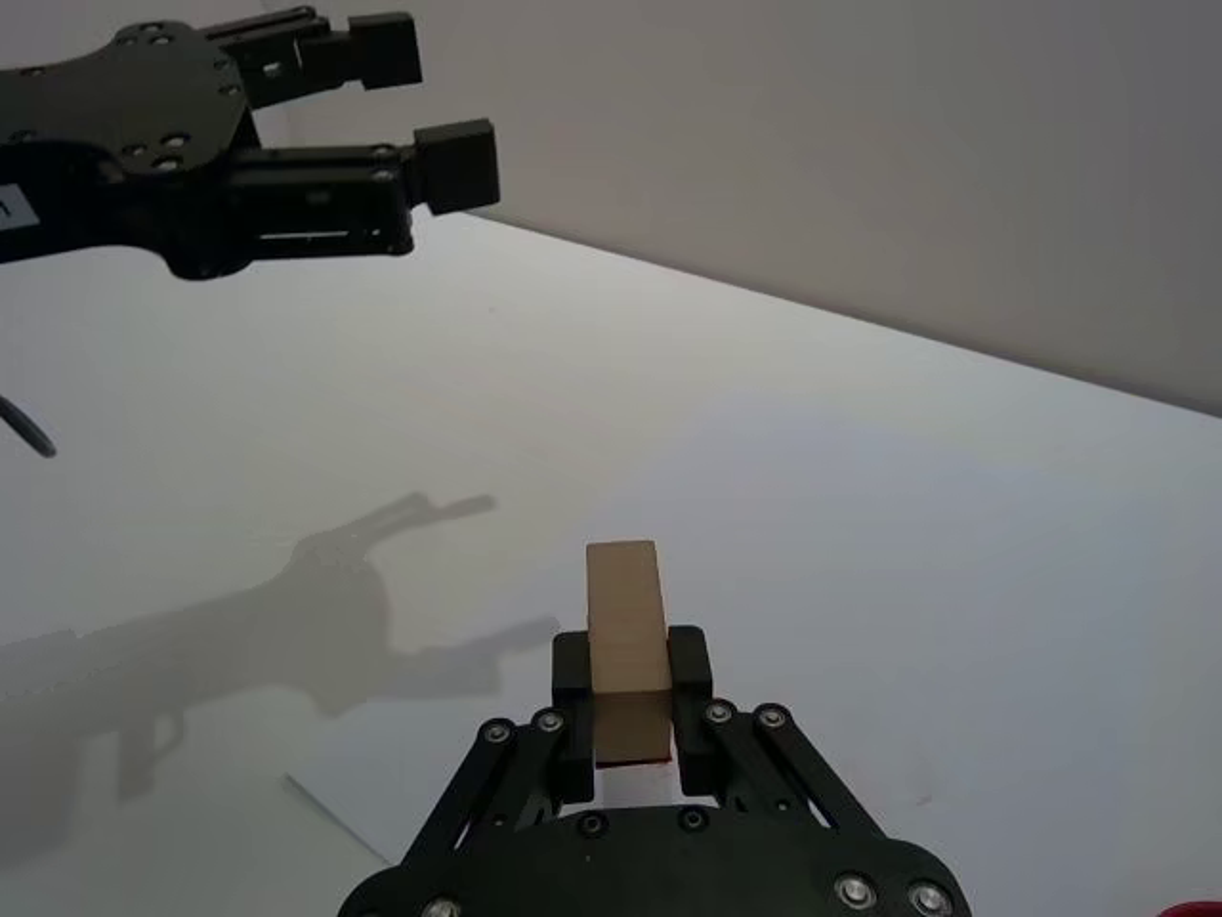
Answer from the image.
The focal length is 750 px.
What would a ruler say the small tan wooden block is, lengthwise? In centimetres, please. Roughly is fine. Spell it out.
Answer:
Five centimetres.
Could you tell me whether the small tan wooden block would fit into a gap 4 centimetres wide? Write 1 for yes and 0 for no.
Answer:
1
